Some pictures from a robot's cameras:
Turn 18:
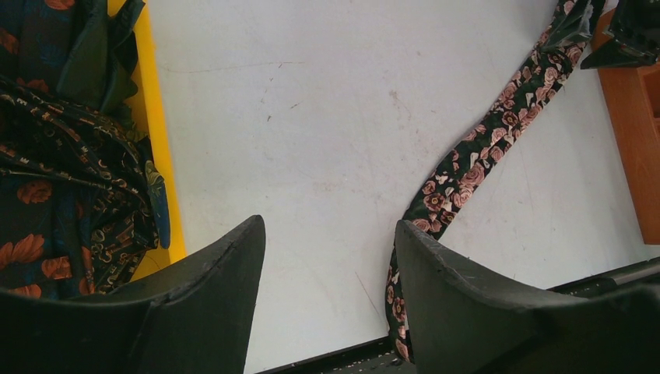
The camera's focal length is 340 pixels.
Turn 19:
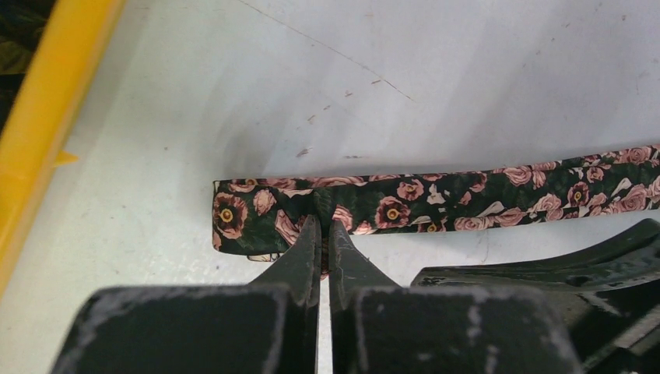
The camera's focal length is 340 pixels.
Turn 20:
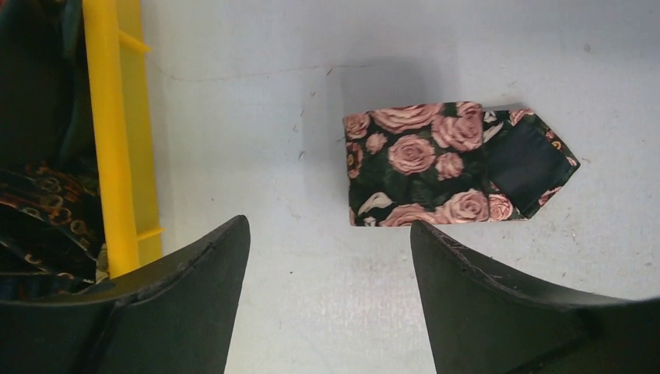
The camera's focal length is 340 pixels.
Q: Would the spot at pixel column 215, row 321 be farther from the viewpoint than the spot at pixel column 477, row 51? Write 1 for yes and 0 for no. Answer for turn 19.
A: 0
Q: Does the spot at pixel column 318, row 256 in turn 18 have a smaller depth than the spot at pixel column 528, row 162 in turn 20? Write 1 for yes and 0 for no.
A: 0
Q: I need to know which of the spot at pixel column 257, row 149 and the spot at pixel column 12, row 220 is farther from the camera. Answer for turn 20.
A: the spot at pixel column 257, row 149
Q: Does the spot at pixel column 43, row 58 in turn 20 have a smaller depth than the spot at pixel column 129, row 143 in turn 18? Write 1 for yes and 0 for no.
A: 1
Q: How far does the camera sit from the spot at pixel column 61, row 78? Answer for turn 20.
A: around 0.180 meters
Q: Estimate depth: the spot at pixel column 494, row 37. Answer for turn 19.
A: around 0.222 meters
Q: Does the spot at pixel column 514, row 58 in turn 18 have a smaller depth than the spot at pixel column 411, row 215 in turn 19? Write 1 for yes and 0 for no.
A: 0
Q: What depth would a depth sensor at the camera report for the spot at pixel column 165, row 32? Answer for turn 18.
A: around 0.335 meters
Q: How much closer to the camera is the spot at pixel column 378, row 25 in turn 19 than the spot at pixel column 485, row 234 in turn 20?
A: 0.047 meters
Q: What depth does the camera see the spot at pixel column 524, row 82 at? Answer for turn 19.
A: around 0.237 meters
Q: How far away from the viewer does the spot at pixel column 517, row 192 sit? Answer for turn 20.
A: around 0.234 meters
